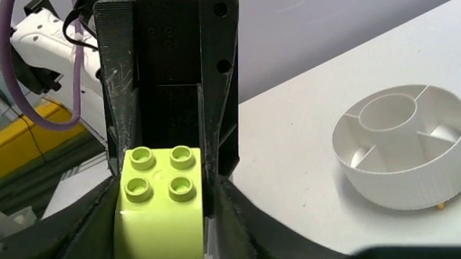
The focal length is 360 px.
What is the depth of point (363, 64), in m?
0.688
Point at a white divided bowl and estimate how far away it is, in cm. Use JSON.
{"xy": [404, 141], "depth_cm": 40.3}
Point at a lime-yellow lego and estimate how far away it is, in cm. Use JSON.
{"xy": [158, 215], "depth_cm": 12.8}
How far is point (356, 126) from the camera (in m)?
0.480
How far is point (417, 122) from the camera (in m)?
0.396
